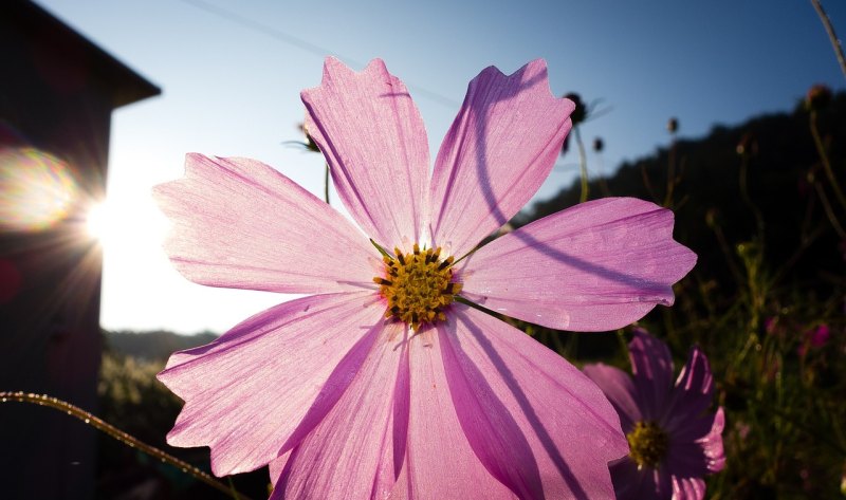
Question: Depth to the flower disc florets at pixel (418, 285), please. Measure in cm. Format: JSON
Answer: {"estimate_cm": 13.6}

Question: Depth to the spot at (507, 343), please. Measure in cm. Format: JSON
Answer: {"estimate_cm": 12.1}

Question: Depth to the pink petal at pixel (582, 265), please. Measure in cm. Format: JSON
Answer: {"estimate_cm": 11.3}

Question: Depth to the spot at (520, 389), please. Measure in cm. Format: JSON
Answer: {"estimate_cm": 11.6}

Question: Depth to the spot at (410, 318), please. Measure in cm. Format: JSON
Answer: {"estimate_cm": 13.8}

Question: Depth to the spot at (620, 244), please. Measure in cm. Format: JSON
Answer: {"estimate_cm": 11.1}

